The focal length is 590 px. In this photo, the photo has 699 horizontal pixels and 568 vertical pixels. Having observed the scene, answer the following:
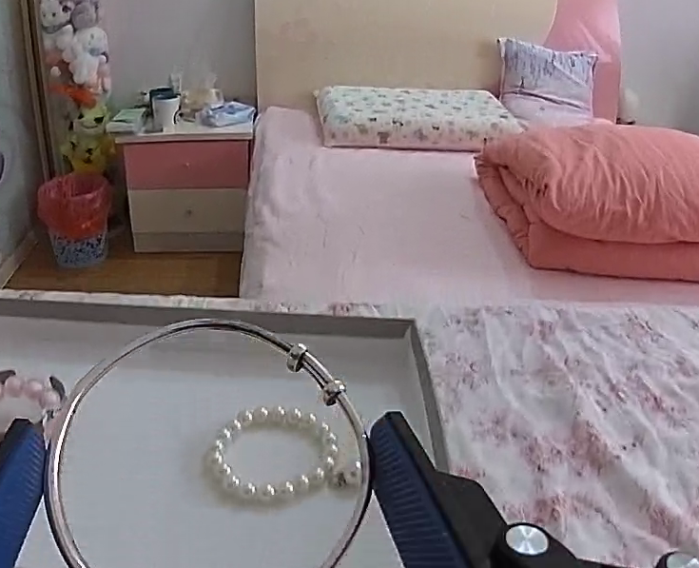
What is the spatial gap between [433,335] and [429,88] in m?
1.898

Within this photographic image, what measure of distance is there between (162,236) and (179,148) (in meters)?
0.337

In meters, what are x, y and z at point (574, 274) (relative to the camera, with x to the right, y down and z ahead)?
(0.488, -0.018, 1.194)

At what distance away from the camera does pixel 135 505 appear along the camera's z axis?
0.266 metres

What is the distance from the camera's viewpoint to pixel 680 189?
1.111 meters

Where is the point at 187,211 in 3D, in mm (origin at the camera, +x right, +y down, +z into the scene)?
(-561, -255, 1988)

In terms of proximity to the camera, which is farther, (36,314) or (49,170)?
(49,170)

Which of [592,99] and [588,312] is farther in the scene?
[592,99]

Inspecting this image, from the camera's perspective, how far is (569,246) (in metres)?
1.165

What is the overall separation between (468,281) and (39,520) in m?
0.982

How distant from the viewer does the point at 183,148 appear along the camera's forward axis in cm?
188.0

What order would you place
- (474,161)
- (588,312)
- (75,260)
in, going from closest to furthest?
(588,312), (474,161), (75,260)

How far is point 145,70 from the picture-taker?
2.057 m

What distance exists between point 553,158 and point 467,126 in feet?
2.108

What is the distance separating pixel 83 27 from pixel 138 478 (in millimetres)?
1974

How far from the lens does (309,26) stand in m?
1.995

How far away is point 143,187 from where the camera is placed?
6.335 ft

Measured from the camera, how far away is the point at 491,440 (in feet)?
1.099

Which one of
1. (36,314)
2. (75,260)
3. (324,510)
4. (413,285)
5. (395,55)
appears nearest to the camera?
(324,510)

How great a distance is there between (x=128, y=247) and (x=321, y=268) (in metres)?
1.200

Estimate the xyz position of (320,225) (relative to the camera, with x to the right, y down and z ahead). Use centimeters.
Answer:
(-6.4, -12.8, 130.0)

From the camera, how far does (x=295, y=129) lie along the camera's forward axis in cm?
190.8
